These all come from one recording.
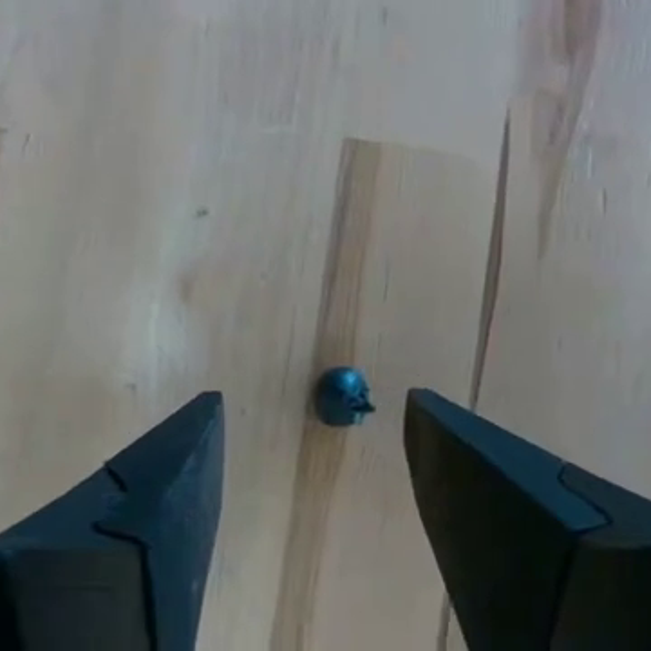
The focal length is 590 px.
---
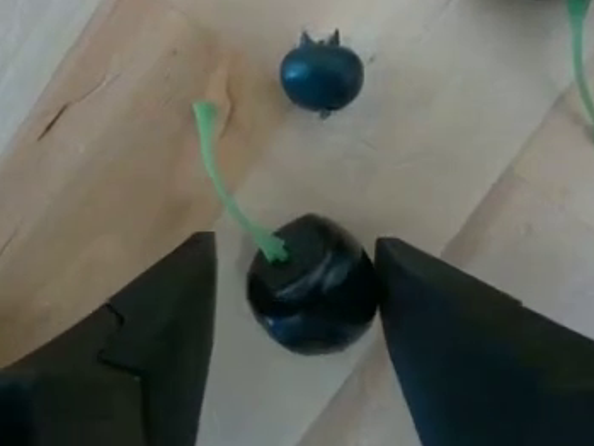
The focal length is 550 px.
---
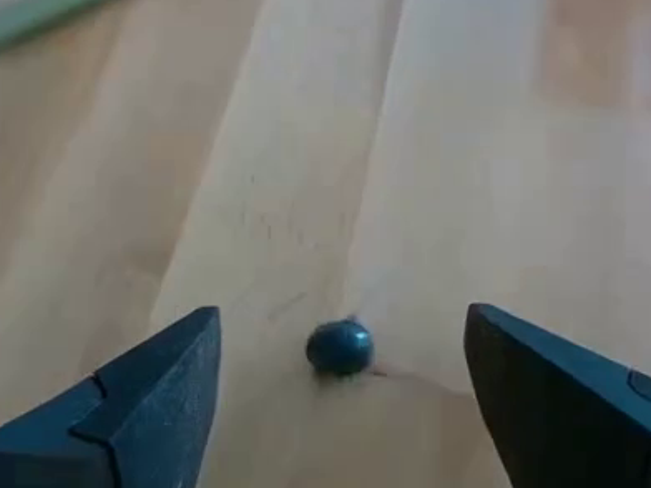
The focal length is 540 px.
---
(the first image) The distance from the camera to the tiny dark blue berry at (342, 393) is 147 mm.
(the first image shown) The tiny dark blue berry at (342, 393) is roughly 14 mm across.
